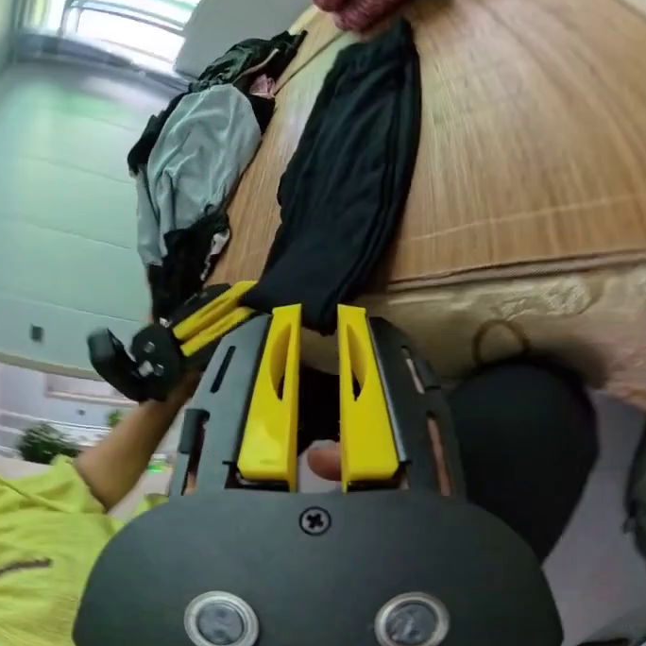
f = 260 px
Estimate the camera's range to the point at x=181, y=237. Approximately 64.2cm.
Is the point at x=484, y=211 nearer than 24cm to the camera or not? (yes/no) Yes.
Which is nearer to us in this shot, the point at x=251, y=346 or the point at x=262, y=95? The point at x=251, y=346.
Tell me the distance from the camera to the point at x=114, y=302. Approximately 166.1cm.
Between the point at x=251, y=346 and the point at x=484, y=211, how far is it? Approximately 19.4cm.
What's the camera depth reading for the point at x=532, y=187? Approximately 14.3cm.
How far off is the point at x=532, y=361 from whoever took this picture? Approximately 15.5cm.
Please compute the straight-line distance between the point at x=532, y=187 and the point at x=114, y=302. Approximately 233.1cm.
